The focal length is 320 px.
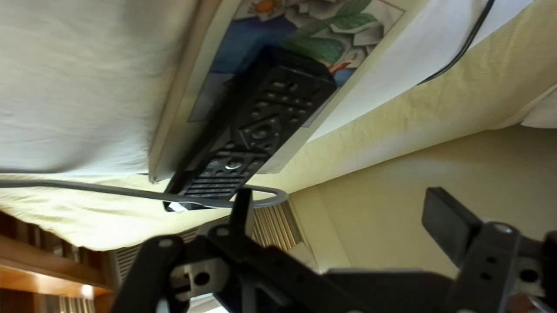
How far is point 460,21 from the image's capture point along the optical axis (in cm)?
27.7

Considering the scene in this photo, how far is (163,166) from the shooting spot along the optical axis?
0.229 meters

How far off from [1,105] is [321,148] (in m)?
0.782

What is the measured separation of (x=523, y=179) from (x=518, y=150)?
12.6 cm

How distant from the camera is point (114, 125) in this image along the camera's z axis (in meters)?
0.198

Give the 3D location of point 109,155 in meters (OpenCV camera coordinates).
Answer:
(-0.120, -0.002, 0.223)

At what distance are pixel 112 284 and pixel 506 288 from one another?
114.6 cm

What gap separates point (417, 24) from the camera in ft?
0.801

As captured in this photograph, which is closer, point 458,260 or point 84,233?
point 458,260

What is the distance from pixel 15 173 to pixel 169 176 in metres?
0.094

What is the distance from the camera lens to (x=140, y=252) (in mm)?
101

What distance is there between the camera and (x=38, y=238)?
2.167 ft

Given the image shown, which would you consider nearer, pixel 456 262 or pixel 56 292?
pixel 456 262

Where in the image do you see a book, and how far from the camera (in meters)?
[315,41], 0.183 meters

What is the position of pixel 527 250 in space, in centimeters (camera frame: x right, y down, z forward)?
(8.6, 3.2, 11.2)

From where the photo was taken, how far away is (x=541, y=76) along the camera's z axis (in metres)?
1.009

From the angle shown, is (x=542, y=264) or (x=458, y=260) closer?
(x=542, y=264)

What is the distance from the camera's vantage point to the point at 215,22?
14.7cm

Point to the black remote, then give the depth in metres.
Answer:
(261, 124), 0.193 metres
